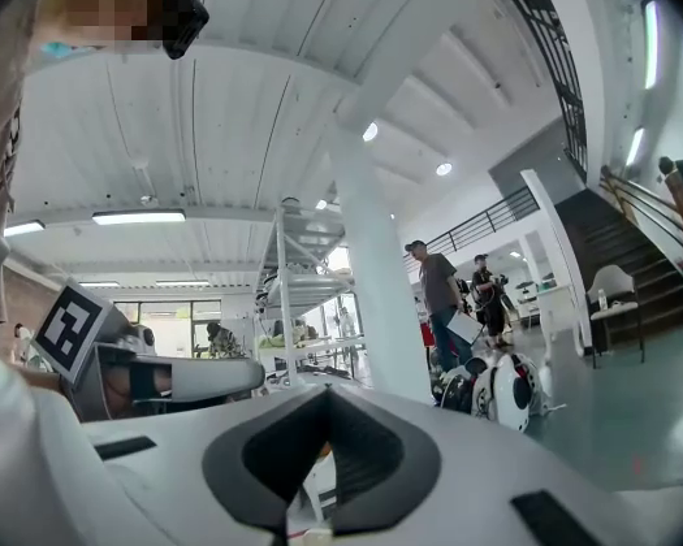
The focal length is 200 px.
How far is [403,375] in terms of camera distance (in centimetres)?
86.2

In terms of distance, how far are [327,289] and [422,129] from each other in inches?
207.80

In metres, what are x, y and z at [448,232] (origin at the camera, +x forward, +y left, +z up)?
(5.623, -3.279, 1.279)

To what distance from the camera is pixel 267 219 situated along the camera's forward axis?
237.5 centimetres

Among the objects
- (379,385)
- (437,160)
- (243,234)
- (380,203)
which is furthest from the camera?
(437,160)

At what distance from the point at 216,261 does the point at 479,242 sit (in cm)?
648.2

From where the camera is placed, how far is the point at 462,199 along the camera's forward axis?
529.7 cm

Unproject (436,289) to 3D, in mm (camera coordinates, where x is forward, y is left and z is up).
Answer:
(1854, -947, -155)

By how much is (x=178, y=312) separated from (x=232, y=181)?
168.86 inches

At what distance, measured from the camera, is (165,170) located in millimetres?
1418

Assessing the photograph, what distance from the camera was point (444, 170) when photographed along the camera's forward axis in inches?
190.31

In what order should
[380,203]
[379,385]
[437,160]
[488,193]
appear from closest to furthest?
1. [379,385]
2. [380,203]
3. [488,193]
4. [437,160]

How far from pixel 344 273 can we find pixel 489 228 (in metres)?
5.390

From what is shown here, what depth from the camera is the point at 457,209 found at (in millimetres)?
5439

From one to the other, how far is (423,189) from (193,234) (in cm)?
673.9

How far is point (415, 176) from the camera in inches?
225.80

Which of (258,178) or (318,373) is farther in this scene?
(258,178)

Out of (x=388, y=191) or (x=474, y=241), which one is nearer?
(x=474, y=241)

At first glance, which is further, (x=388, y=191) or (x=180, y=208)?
(x=388, y=191)

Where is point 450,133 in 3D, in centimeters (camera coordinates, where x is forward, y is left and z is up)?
(442.7, -301.4, 385.3)

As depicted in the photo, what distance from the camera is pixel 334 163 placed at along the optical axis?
1.373 m

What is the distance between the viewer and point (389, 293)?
39.19 inches

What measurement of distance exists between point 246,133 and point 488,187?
600.2cm
